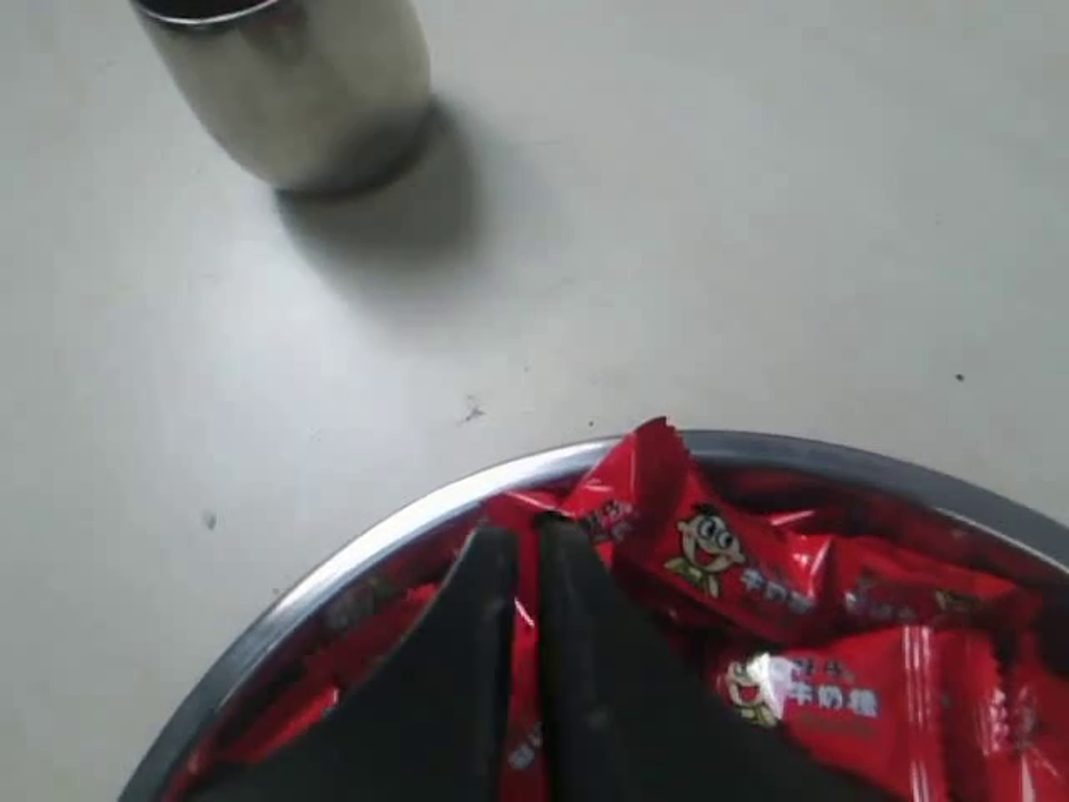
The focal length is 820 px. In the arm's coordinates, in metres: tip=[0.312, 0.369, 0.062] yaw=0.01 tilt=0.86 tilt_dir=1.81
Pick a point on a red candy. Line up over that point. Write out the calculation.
Red candy: pixel (856, 700)
Going straight down, the gripper lands at: (605, 660)
Offset right in the image ≈ 0.048 m
Offset up in the image ≈ -0.011 m
Image right, in the arm's axes = (cos(yaw), sin(yaw)) = (cos(0.01), sin(0.01)) = (1.000, 0.010)
Image up, in the arm's axes = (-sin(yaw), cos(yaw)) = (-0.010, 1.000)
Move = offset right * image right + offset up * image up = 0.048 * (1.000, 0.010) + (-0.011) * (-0.010, 1.000) = (0.048, -0.011) m
New position = tip + move = (0.312, 0.369) + (0.048, -0.011) = (0.360, 0.358) m
Distance to move = sqrt(0.048^2 + (-0.011)^2) = 0.049 m
Lined up to begin with (within 0.02 m)? 0.049 >= 0.02, so no
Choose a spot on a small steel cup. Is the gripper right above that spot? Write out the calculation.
Small steel cup: pixel (309, 91)
Going straight down, the gripper lands at: (605, 660)
Offset right in the image ≈ -0.072 m
Offset up in the image ≈ 0.145 m
Image right, in the arm's axes = (cos(yaw), sin(yaw)) = (cos(0.01), sin(0.01)) = (1.000, 0.010)
Image up, in the arm's axes = (-sin(yaw), cos(yaw)) = (-0.010, 1.000)
Move = offset right * image right + offset up * image up = -0.072 * (1.000, 0.010) + 0.145 * (-0.010, 1.000) = (-0.073, 0.144) m
New position = tip + move = (0.312, 0.369) + (-0.073, 0.144) = (0.239, 0.513) m
Distance to move = sqrt((-0.073)^2 + 0.144^2) = 0.161 m
Lined up (within 0.02 m)? 0.161 >= 0.02, so no
